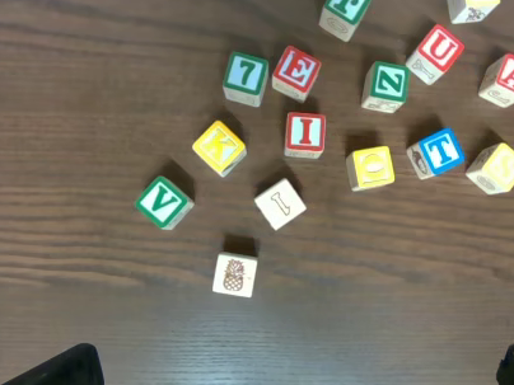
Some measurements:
If the cube at (510, 76) should be pushed toward the block at (247, 70), do the fingers go on its left or right side in the camera image?
=> right
To widen the gap between the block at (247, 70) and the cube at (510, 76) by nudging only the cube at (510, 76), which side of the cube at (510, 76) do you touch, left or right, in the camera's view?
=> left
